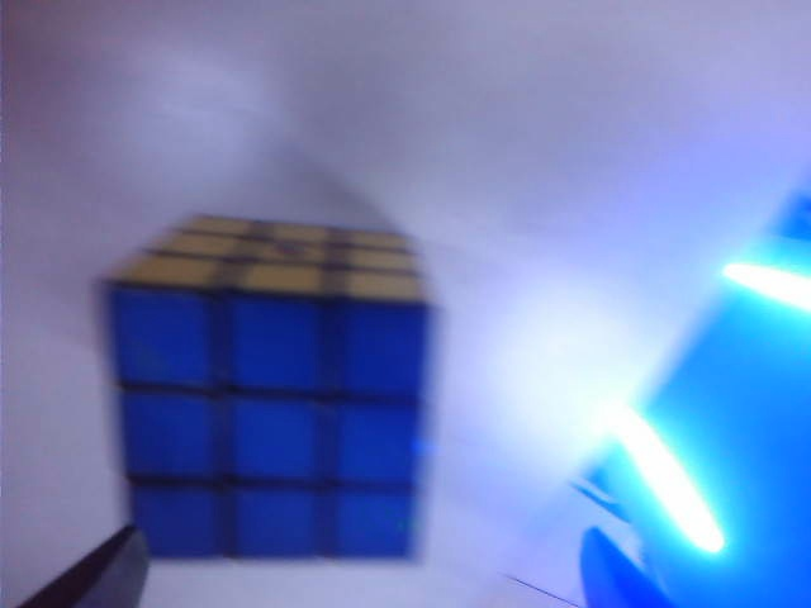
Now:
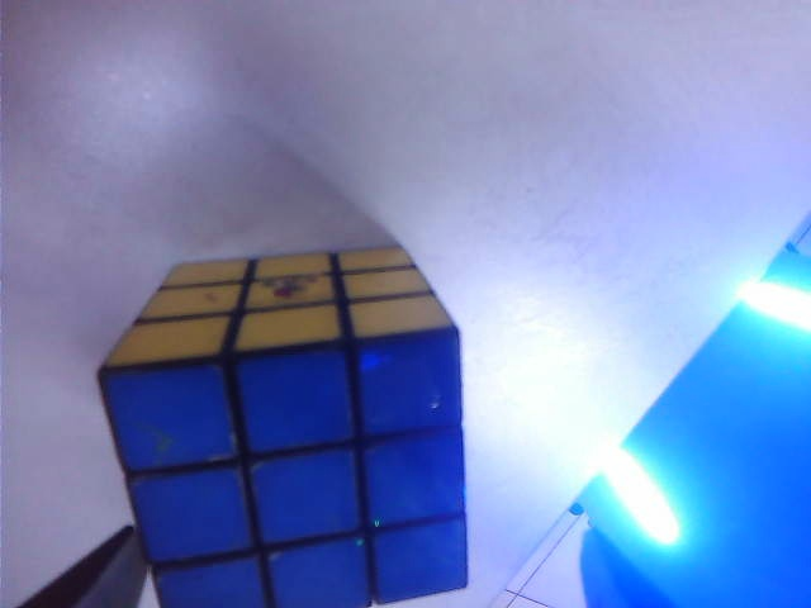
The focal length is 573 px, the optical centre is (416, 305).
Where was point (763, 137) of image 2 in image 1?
[761, 113]
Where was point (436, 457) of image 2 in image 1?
[397, 418]
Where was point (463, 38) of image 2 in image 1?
[444, 24]
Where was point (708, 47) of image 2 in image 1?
[698, 23]
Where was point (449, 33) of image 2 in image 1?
[430, 19]
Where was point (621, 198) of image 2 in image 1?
[612, 177]
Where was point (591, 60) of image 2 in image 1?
[574, 40]
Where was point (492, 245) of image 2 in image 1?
[481, 225]
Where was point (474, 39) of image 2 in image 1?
[456, 25]
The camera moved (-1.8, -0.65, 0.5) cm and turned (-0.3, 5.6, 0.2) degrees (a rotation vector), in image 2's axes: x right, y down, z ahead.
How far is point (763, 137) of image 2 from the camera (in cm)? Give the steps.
Match in image 1: (761, 113)
Lens distortion: small
Corrected for the turn = (761, 113) rotated by (0.3, -5.6, -0.2) degrees = (689, 119)
Shift in x = 689 - 763 = -74 px
Pixels from centre = 689 - 416 = 273 px
Depth = (focal length · move right - pixels from centre · move ahead) / shift = (573 · (-1.8) - 273 · 0.5) / (-74) = (-1031.4 - 136.5) / (-74) = -1167.9 / (-74) = 15.8 cm
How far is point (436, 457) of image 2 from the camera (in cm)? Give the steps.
Match in image 1: (397, 418)
Lens distortion: small
Corrected for the turn = (397, 418) rotated by (0.3, -5.6, -0.2) degrees = (341, 416)
Shift in x = 341 - 436 = -95 px
Pixels from centre = 341 - 416 = -75 px
Depth = (focal length · move right - pixels from centre · move ahead) / shift = (573 · (-1.8) - (-75) · 0.5) / (-95) = (-1031.4 - (-37.5)) / (-95) = -993.9 / (-95) = 10.5 cm
